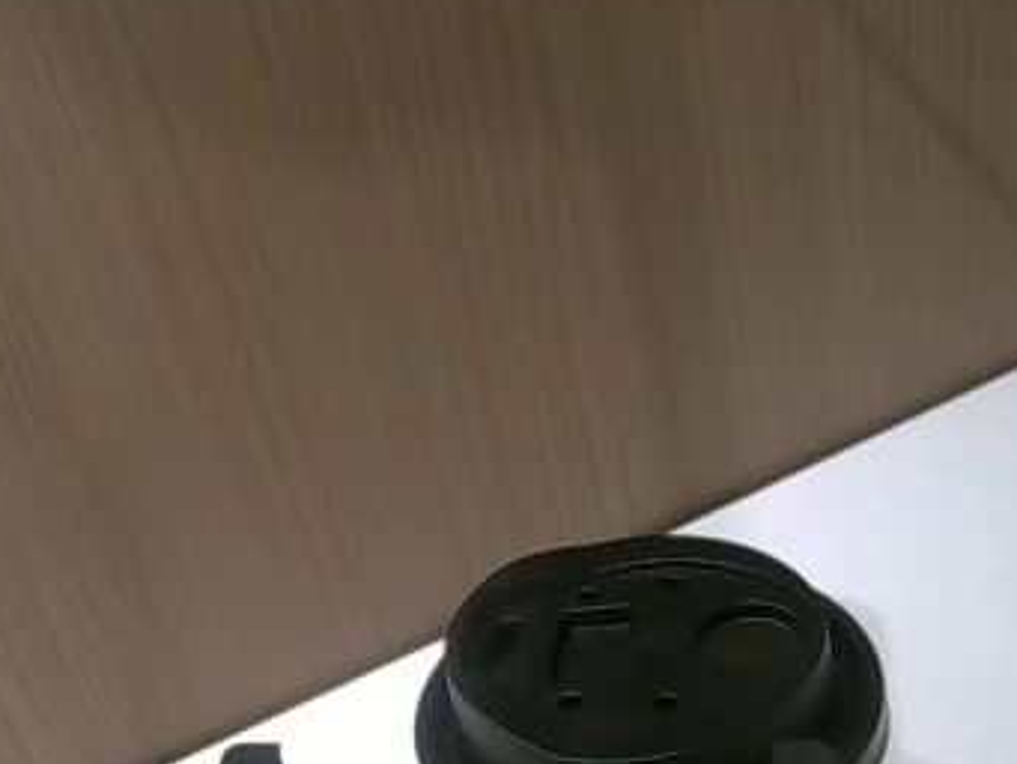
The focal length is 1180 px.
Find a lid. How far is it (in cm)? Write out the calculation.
Location: (609, 699)
Edge pixels: (420, 727), (881, 696)
Apparent size = √((881 - 420)² + (727 - 696)²) = 462 px
Physical size ≈ 7.9 cm
Distance from the camera = focal length · physical size / apparent size = 1180 · 7.9 / 462 = 20.2 cm
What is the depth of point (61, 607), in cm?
36.1
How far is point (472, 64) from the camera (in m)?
0.351
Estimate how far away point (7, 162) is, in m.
0.304
